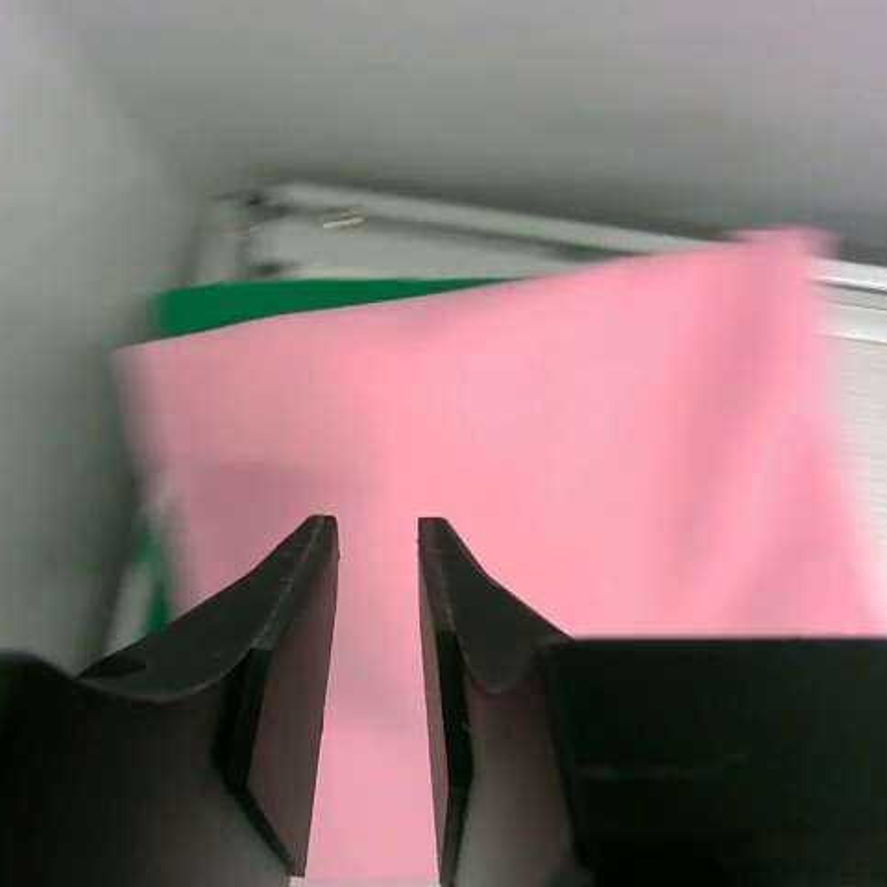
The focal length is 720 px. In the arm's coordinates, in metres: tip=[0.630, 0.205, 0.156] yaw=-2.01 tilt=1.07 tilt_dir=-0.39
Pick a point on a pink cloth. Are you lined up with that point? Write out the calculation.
Pink cloth: at (616, 425)
Spot straight below the gripper: (407, 551)
Error right in the picture ≈ 0.067 m
Error up in the picture ≈ 0.039 m
Picture right, in the arm's axes = (cos(yaw), sin(yaw)) = (cos(-2.01), sin(-2.01)) = (-0.425, -0.905)
Picture up, in the arm's axes = (-sin(yaw), cos(yaw)) = (0.905, -0.425)
Move = error right · picture right + error up · picture up = 0.067 · (-0.425, -0.905) + 0.039 · (0.905, -0.425) = (0.007, -0.077) m
Goal = tip + move = (0.630, 0.205) + (0.007, -0.077) = (0.637, 0.128) m
Length of the move = √(0.007² + (-0.077)²) = 0.077 m
Lined up (within 0.02 m)? 0.077 ≥ 0.02, so no
